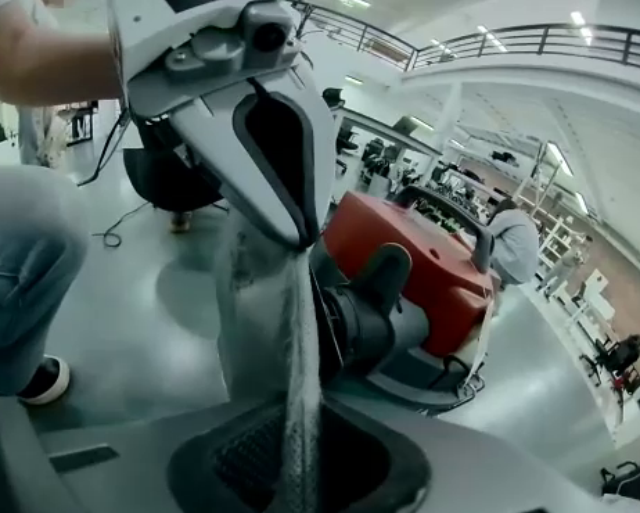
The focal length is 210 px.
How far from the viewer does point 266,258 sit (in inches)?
5.45

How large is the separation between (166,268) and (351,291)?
0.70m

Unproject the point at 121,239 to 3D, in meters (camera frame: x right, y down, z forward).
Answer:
(-0.773, -0.095, 0.628)

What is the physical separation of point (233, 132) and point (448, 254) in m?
0.18

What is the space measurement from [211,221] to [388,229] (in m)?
0.94

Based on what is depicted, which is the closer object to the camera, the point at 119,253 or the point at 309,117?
the point at 309,117

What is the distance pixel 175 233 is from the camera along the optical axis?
2.478 ft

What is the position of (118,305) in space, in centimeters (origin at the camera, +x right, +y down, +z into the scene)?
(-56.0, 11.9, 42.4)

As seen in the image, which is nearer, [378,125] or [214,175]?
[214,175]

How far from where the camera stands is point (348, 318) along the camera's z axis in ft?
0.42

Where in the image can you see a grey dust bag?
[279,279]

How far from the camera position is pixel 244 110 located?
0.10m

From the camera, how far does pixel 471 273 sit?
16.4 cm

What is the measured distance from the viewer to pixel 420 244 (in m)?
0.15

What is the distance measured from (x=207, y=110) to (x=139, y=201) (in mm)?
1205

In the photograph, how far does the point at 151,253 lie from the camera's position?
2.059ft

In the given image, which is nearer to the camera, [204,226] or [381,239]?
[381,239]

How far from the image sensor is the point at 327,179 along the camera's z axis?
13.1cm
